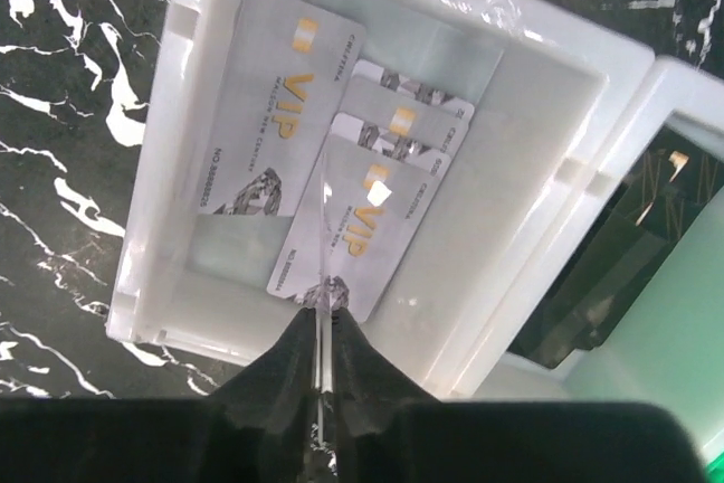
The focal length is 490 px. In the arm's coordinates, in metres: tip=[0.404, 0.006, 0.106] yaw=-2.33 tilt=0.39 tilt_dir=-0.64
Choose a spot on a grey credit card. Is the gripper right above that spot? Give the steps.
Grey credit card: at (296, 44)
Spot straight below the gripper: (329, 214)
Gap right in the image ≈ -0.013 m
Gap up in the image ≈ 0.072 m
Image right, in the arm's axes = (cos(yaw), sin(yaw)) = (cos(-2.33), sin(-2.33)) = (-0.688, -0.725)
Image up, in the arm's axes = (-sin(yaw), cos(yaw)) = (0.725, -0.688)
Move = gap right · image right + gap up · image up = -0.013 · (-0.688, -0.725) + 0.072 · (0.725, -0.688) = (0.061, -0.040) m
New position = tip + move = (0.404, 0.006) + (0.061, -0.040) = (0.465, -0.034) m
Distance to move = √(0.061² + (-0.040)²) = 0.073 m
Lined up (within 0.02 m)? 0.073 ≥ 0.02, so no
